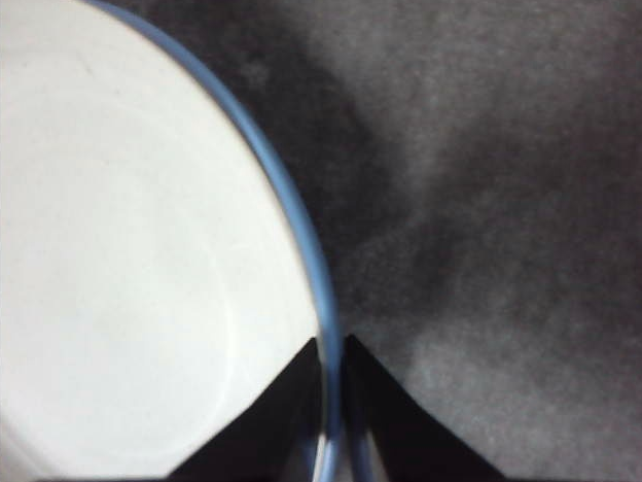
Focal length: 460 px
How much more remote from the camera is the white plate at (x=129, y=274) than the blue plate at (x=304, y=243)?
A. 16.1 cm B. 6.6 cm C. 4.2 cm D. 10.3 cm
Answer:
C
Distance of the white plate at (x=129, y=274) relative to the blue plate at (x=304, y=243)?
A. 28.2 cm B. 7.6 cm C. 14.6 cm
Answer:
B
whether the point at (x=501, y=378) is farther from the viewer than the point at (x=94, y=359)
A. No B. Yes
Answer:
A
